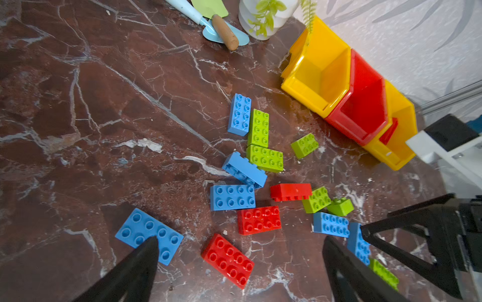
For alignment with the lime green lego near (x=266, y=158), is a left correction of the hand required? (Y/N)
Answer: N
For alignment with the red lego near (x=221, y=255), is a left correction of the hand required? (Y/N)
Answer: Y
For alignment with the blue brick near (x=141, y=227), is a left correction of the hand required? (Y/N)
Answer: Y
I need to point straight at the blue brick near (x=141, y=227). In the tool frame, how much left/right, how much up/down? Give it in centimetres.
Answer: 10.8 cm to the left; 6.8 cm down
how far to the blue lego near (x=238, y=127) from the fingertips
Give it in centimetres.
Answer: 20.6 cm
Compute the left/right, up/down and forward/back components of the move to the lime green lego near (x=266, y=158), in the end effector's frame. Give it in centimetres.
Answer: 4.8 cm to the right; 5.3 cm down; 18.8 cm forward
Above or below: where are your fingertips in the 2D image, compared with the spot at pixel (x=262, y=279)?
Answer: above
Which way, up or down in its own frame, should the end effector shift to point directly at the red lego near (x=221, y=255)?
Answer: down
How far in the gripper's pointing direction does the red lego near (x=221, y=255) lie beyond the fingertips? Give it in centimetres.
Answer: 7.6 cm
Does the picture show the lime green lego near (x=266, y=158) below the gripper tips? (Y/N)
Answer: N
